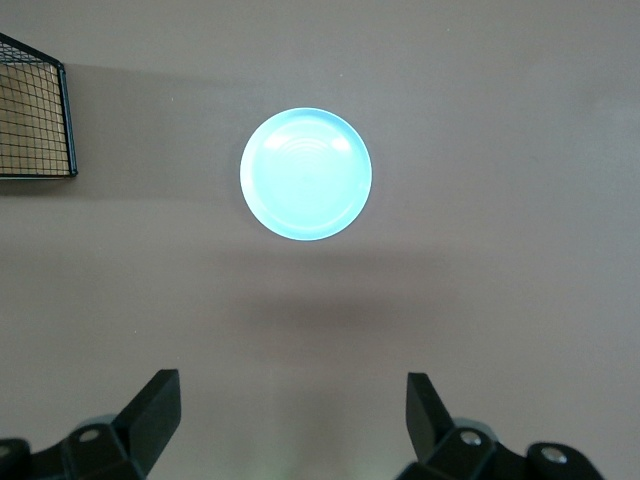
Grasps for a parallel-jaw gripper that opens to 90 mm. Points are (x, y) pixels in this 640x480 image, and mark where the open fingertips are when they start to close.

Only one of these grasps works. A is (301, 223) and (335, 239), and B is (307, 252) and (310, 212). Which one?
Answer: B

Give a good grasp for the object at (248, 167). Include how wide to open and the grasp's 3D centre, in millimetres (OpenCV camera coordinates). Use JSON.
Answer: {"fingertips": [[231, 168], [266, 174]], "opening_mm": 52, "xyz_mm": [-106, -102, 560]}

